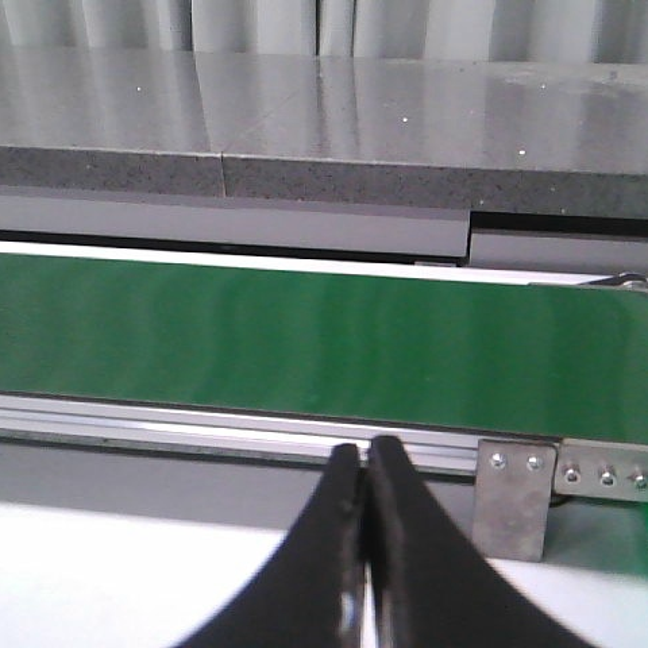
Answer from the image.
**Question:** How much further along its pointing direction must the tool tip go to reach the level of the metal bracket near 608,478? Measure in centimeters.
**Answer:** 14.9

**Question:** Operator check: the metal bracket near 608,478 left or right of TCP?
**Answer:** right

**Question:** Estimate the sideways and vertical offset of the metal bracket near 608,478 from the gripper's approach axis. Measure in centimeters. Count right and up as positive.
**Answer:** 10.3, -10.0

